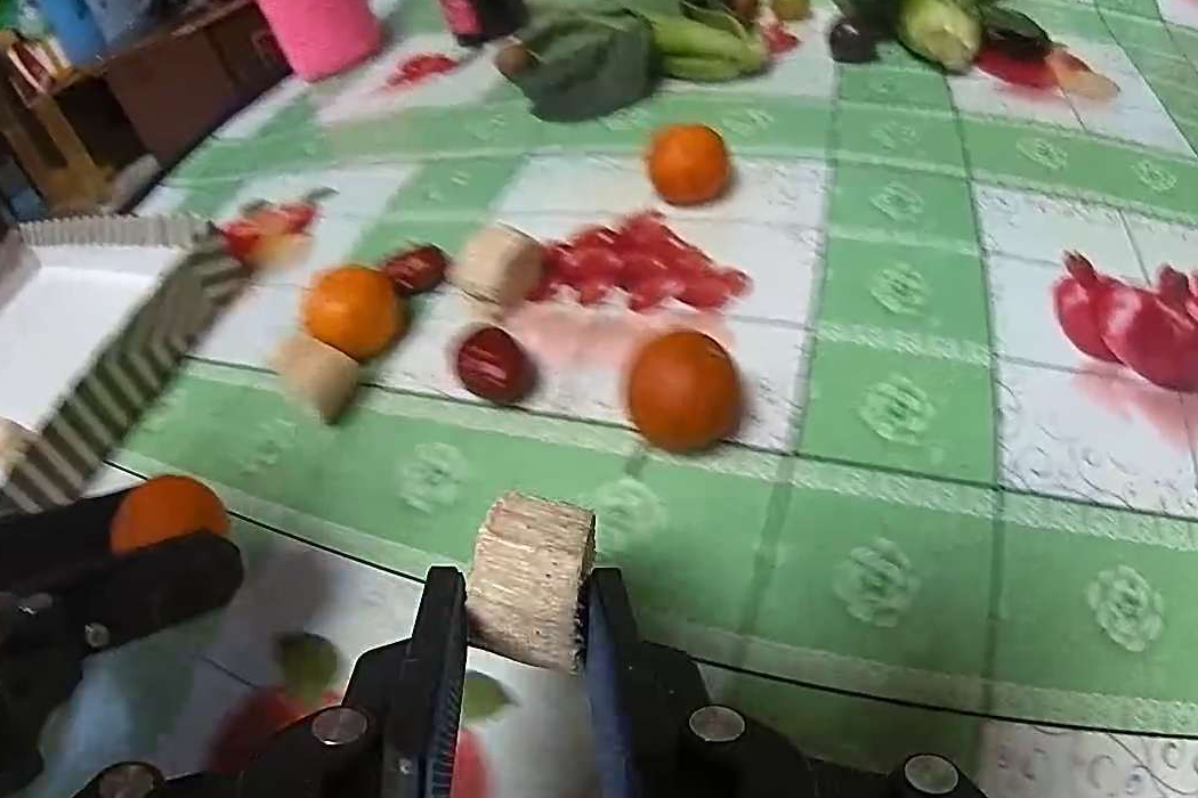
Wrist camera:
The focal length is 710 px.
Scanning this image left to right, as in English, would you reach the dark round fruit at (849, 42) before or after the centre?
A) after
B) before
A
Would you need to add to the dark round fruit at (849, 42)'s x-coordinate to reach the centre's x?
A) no
B) yes
A
